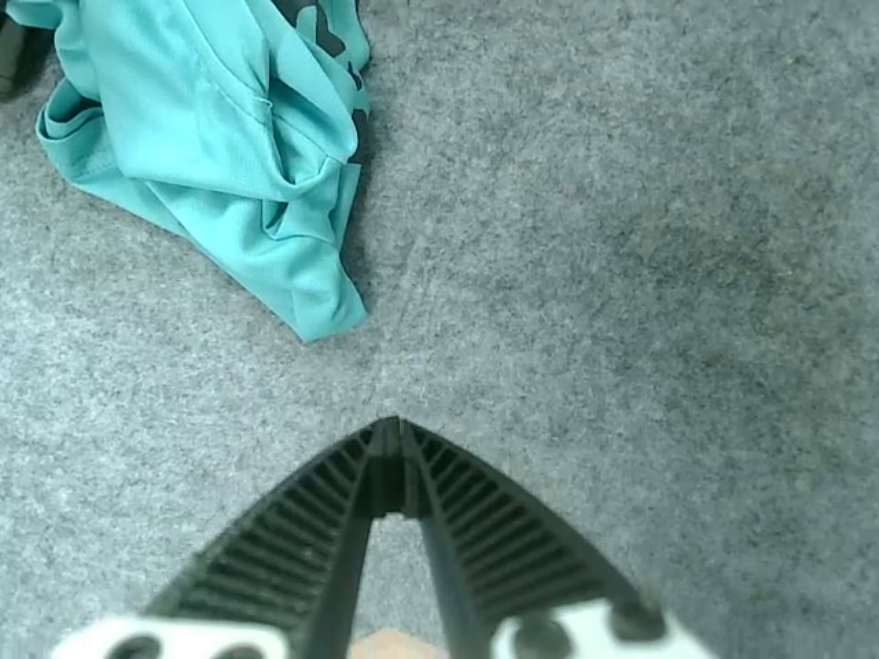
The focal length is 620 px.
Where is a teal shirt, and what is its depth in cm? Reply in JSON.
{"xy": [227, 153], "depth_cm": 21.8}
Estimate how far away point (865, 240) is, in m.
0.252
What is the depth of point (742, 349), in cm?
25.6
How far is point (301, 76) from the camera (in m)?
0.212
